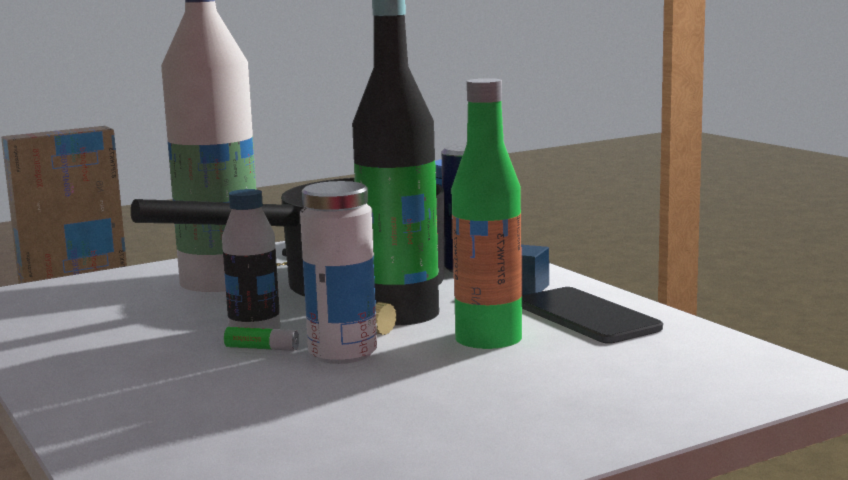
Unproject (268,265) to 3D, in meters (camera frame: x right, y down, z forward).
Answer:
(-0.142, 0.023, 1.068)

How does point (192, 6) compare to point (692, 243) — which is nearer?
point (192, 6)

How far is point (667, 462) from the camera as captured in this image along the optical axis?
0.806 meters

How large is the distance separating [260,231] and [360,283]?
12.8 centimetres

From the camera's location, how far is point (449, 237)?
4.112 ft

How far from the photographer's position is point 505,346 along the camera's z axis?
1.029 m

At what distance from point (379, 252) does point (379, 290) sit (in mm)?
37

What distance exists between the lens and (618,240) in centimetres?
472.6

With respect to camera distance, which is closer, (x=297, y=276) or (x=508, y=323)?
(x=508, y=323)

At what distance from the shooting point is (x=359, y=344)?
99.5 centimetres

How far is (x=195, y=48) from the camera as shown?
1170mm

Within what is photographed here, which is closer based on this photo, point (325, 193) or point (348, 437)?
point (348, 437)

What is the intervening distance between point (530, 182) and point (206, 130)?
479.2 centimetres

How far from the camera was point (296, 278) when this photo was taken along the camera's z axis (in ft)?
3.944

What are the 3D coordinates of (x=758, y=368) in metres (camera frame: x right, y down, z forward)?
(0.274, 0.105, 0.960)

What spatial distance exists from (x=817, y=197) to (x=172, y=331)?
4.749m

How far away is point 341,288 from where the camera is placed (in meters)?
0.978
